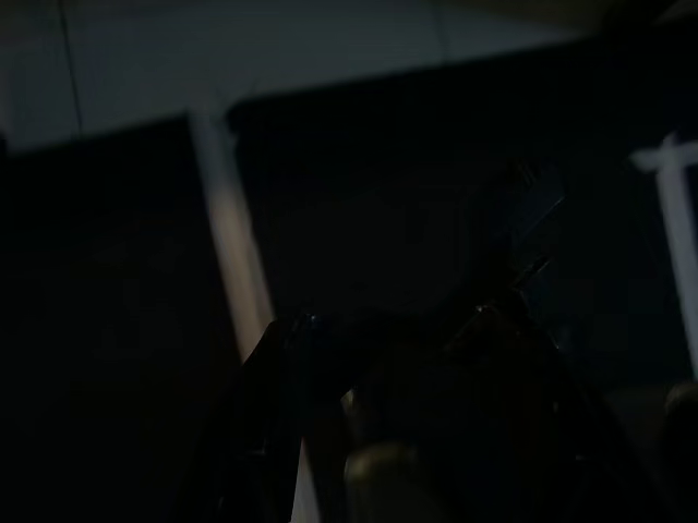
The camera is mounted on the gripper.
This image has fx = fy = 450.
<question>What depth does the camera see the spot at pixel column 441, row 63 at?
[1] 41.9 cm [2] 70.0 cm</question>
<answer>[2] 70.0 cm</answer>
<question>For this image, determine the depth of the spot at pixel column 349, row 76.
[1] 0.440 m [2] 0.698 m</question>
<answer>[2] 0.698 m</answer>
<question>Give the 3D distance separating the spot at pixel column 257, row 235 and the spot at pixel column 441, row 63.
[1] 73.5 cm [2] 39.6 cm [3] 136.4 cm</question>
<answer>[2] 39.6 cm</answer>
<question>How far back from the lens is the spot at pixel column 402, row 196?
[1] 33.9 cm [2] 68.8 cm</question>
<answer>[2] 68.8 cm</answer>
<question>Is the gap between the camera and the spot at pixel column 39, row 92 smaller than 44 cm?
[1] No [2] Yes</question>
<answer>[1] No</answer>
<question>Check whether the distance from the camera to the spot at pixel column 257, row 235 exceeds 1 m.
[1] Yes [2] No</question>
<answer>[2] No</answer>
